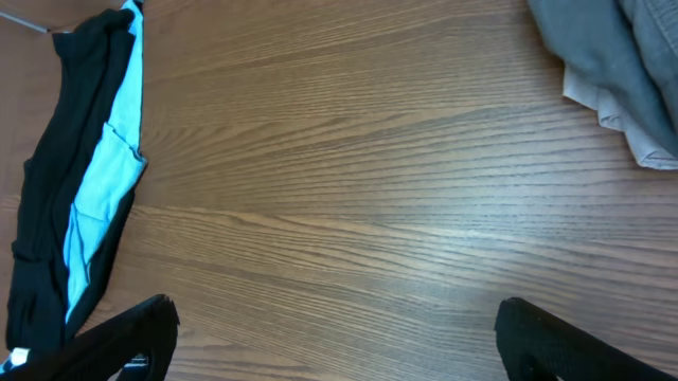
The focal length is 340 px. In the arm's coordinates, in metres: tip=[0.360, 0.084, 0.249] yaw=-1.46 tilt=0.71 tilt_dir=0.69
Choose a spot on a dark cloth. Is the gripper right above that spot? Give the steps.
Dark cloth: pixel (587, 30)
Going straight down, the gripper lands at: (452, 263)
Gap right in the picture ≈ 0.107 m
Gap up in the picture ≈ 0.169 m
Picture right, in the arm's axes = (cos(yaw), sin(yaw)) = (cos(-1.46), sin(-1.46)) = (0.111, -0.994)
Picture up, in the arm's axes = (-sin(yaw), cos(yaw)) = (0.994, 0.111)
Move = gap right × picture right + gap up × picture up = 0.107 × (0.111, -0.994) + 0.169 × (0.994, 0.111) = (0.180, -0.088) m
Goal = tip + move = (0.360, 0.084) + (0.180, -0.088) = (0.540, -0.004) m
Distance to move = √(0.180² + (-0.088)²) = 0.200 m
Lined up (within 0.02 m)? 0.200 ≥ 0.02, so no
